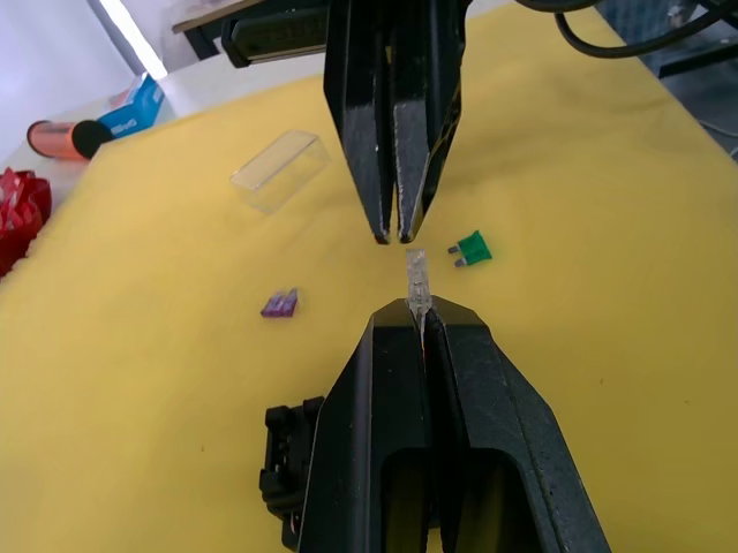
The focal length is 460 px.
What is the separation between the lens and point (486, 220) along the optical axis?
238 millimetres

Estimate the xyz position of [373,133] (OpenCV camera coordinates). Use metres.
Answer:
(0.001, -0.030, 0.101)

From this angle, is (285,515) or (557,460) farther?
(285,515)

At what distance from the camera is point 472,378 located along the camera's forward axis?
0.066 metres

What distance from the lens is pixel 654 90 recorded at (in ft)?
0.882

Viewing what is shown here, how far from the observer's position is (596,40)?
322 mm

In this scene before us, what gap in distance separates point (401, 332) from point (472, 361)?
12mm

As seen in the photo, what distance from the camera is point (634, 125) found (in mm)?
252

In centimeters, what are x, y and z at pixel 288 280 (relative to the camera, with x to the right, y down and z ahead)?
(-4.7, 0.7, 26.2)

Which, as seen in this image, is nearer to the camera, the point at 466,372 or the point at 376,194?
the point at 466,372

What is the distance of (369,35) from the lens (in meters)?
0.107

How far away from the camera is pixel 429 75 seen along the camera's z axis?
10.1 centimetres

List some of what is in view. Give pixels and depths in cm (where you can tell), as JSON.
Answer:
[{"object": "clear cover", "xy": [277, 169]}, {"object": "purplish fuse", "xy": [279, 303], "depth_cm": 24.5}, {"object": "small grey fuse", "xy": [414, 277], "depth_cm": 9.7}]

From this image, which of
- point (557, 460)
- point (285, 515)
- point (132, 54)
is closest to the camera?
point (557, 460)

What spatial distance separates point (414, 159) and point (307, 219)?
0.201 meters

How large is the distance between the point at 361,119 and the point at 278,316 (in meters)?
0.161

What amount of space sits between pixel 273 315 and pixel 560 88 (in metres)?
0.234

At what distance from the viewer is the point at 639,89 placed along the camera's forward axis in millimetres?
273
